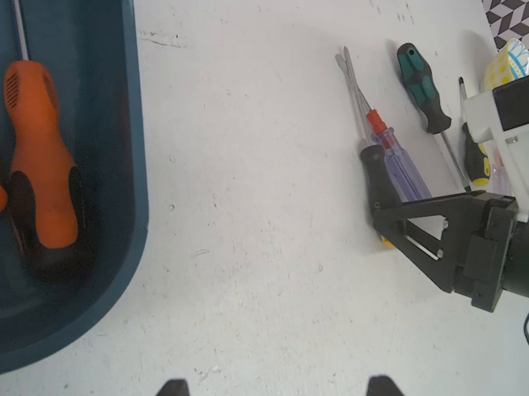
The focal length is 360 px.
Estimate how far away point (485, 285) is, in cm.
23.2
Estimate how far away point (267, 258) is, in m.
0.260
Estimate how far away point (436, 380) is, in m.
0.331
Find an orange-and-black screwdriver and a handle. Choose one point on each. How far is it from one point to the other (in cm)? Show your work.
Orange-and-black screwdriver: pixel (47, 194), depth ≈ 16.0 cm
Handle: pixel (418, 76), depth ≈ 40.4 cm
Difference in the image plane ≈ 29.9 cm
Depth difference = 40.4 − 16.0 = 24.4 cm
Straight-line distance = √(difference in the image plane² + depth difference²) = √(29.9² + 24.4²) = 38.6 cm
